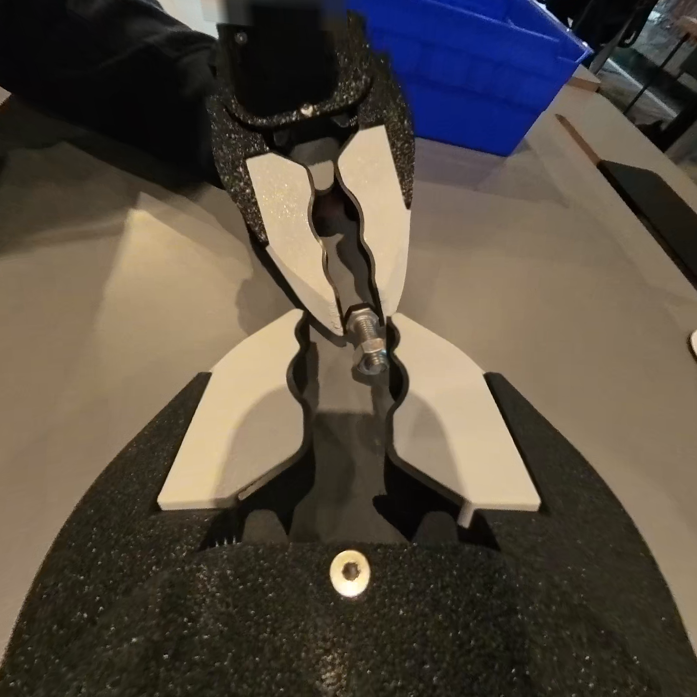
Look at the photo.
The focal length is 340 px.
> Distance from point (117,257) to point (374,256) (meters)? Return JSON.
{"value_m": 0.147}
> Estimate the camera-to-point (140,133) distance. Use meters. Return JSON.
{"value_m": 0.228}
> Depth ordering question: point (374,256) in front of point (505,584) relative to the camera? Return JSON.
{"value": false}
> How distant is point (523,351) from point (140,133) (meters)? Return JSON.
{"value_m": 0.298}
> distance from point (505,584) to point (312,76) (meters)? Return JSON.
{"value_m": 0.190}
